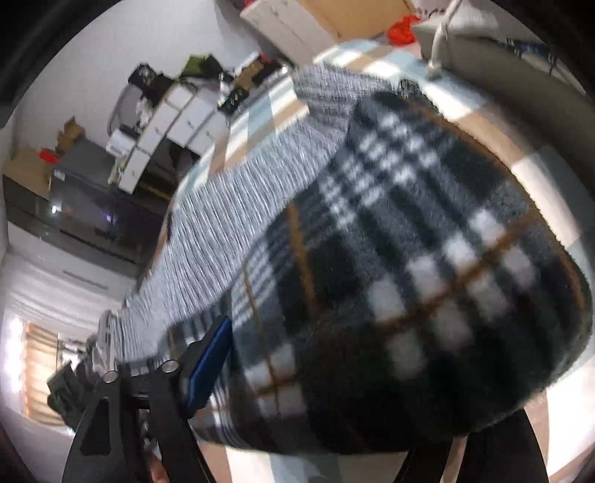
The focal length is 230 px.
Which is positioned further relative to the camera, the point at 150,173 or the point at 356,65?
the point at 150,173

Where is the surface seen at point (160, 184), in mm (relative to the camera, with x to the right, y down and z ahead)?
(-1211, -617, 1584)

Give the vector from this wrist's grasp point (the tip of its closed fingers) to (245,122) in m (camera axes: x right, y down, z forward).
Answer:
(-0.115, -0.300, 0.251)

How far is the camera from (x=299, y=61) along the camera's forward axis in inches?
34.59

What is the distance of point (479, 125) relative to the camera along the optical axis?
10.3 cm

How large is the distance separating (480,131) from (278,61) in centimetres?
109.2

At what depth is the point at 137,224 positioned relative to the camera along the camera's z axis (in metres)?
1.581

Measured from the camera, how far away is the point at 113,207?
134.7cm

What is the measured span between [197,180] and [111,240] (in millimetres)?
2126

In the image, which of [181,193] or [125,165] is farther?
[125,165]

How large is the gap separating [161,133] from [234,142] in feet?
3.809

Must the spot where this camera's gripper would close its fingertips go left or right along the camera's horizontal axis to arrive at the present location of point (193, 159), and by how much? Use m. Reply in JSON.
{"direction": "left", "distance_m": 0.800}

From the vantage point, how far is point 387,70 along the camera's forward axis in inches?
7.11

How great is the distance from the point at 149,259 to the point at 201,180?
222.5 cm

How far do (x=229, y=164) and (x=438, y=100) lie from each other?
1.005ft

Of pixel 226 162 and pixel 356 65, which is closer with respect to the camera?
pixel 356 65

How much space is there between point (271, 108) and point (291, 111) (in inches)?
3.34

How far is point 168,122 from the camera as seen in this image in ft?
3.354

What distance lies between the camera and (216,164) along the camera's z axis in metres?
0.382

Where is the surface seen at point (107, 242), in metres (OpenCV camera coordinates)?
(-2.006, -0.154, 1.689)

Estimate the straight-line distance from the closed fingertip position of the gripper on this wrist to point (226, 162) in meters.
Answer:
0.325

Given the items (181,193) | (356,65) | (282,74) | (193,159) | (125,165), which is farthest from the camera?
(193,159)

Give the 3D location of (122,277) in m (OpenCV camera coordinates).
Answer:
(-2.256, 0.250, 2.172)

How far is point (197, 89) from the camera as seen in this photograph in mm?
1005

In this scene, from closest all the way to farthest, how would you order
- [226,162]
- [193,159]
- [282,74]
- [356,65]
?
[356,65]
[226,162]
[282,74]
[193,159]

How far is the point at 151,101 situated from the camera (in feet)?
3.032
